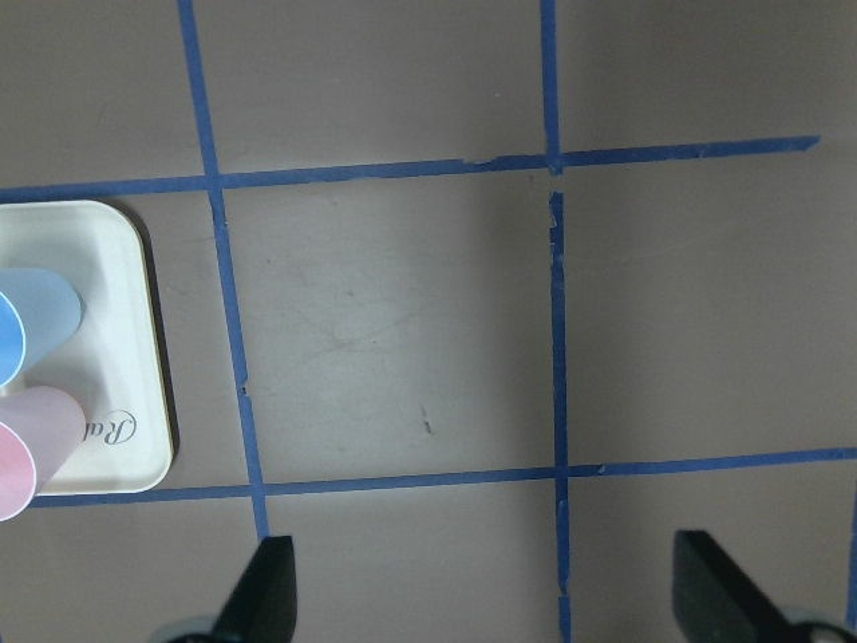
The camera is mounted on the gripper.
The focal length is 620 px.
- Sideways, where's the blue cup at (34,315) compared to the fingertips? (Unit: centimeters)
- left 26.3 centimeters
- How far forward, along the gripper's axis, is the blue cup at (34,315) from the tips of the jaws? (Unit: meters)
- 0.231 meters
